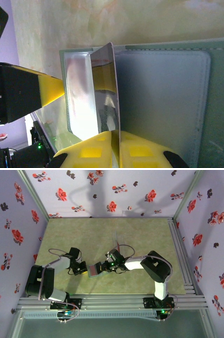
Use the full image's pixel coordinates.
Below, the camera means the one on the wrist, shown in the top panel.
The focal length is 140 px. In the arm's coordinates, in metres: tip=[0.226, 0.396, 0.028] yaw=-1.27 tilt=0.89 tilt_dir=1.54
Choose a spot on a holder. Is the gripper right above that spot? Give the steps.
Holder: at (160, 98)
Going straight down, the gripper lands at: (128, 131)
Gap right in the image: about 0.024 m
Gap up in the image: about 0.030 m
Image right, in the arm's axes = (cos(yaw), sin(yaw)) = (cos(-1.27), sin(-1.27)) = (0.296, -0.955)
Image up, in the arm's axes = (-sin(yaw), cos(yaw)) = (0.955, 0.296)
Move = gap right * image right + gap up * image up = 0.024 * (0.296, -0.955) + 0.030 * (0.955, 0.296) = (0.036, -0.014) m
Goal = tip + move = (0.226, 0.396) + (0.036, -0.014) = (0.262, 0.382) m
Distance to move = sqrt(0.036^2 + (-0.014)^2) = 0.039 m
Lined up (within 0.02 m)? 0.039 >= 0.02, so no
